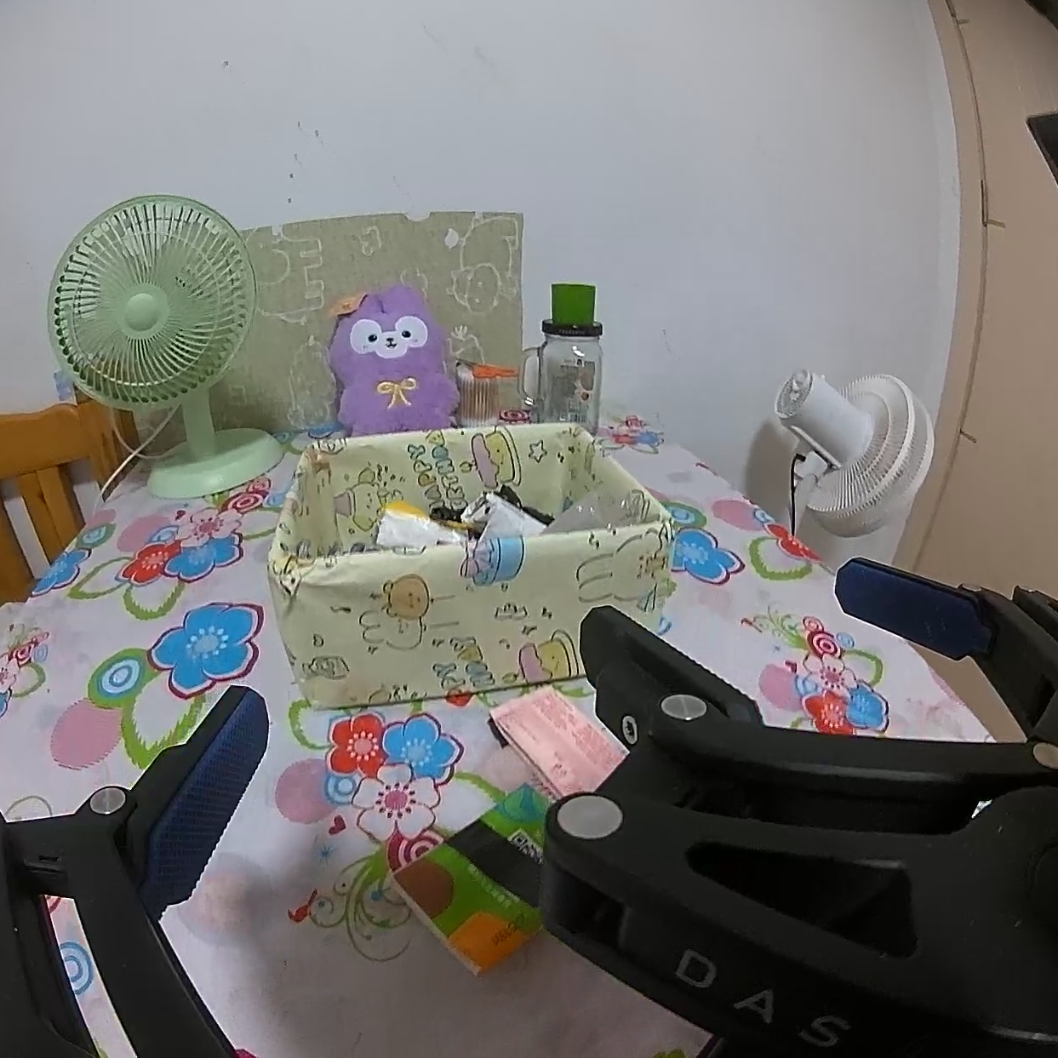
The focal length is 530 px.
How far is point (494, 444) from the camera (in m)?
0.36
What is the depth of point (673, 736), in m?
0.07
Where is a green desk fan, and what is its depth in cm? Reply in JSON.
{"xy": [151, 294], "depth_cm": 36.4}
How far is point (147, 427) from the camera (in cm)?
63.0
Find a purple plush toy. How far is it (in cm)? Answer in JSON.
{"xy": [387, 345], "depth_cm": 56.1}
